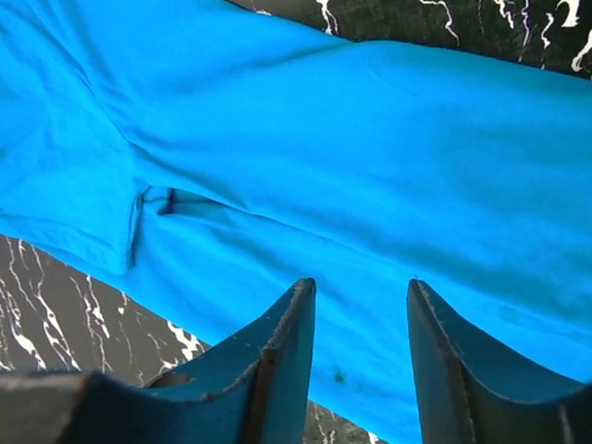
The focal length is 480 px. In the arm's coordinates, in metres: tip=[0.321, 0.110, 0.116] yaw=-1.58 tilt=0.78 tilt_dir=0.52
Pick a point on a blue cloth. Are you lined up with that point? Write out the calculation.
Blue cloth: at (573, 211)
Spot straight below the gripper: (452, 226)
Error right in the picture ≈ 0.055 m
Error up in the picture ≈ 0.013 m
Picture right, in the arm's axes = (cos(yaw), sin(yaw)) = (cos(-1.58), sin(-1.58)) = (-0.009, -1.000)
Picture up, in the arm's axes = (-sin(yaw), cos(yaw)) = (1.000, -0.009)
Move = error right × picture right + error up × picture up = 0.055 × (-0.009, -1.000) + 0.013 × (1.000, -0.009) = (0.013, -0.055) m
Goal = tip + move = (0.321, 0.110) + (0.013, -0.055) = (0.334, 0.055) m
Length of the move = √(0.013² + (-0.055)²) = 0.057 m
Lined up (within 0.02 m)? 0.057 ≥ 0.02, so no
